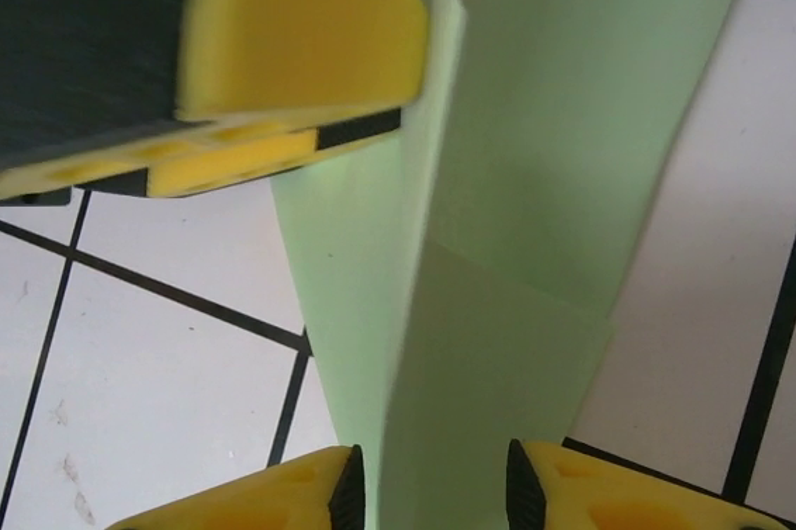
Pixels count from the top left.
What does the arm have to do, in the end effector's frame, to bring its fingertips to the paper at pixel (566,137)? right by 0.028m; up by 0.045m; forward by 0.049m
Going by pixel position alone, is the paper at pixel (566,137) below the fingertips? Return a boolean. false
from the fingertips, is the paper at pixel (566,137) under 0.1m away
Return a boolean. true
